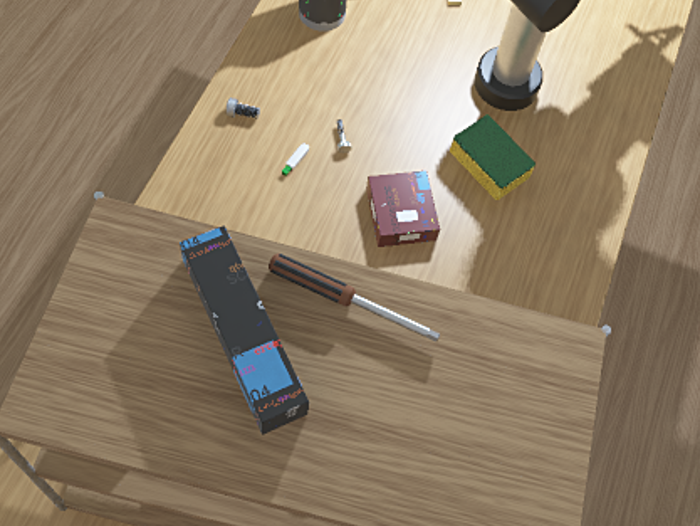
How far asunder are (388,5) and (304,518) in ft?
2.589

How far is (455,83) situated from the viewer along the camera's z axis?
130.8cm

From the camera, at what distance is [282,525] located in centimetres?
87.4

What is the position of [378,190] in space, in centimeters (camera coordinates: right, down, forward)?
(3.7, -9.2, 118.3)

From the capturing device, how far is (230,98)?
4.065ft

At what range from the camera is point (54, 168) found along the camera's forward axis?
2083 mm

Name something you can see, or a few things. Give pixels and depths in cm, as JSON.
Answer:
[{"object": "screwdriver", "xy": [339, 291], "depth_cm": 81.1}, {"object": "sponge", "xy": [492, 157], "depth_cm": 121.3}, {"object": "box", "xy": [244, 330], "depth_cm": 77.2}]

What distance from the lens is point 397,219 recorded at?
1.166 meters

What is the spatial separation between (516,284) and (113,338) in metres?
0.557

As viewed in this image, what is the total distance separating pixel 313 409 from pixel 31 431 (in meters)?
0.223

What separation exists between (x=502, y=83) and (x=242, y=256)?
0.581 meters

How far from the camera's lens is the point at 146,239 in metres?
0.841

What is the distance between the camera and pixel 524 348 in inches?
32.28

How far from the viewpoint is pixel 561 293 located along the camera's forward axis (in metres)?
1.173

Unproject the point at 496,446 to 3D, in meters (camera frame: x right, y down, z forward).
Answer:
(0.123, 0.154, 0.779)
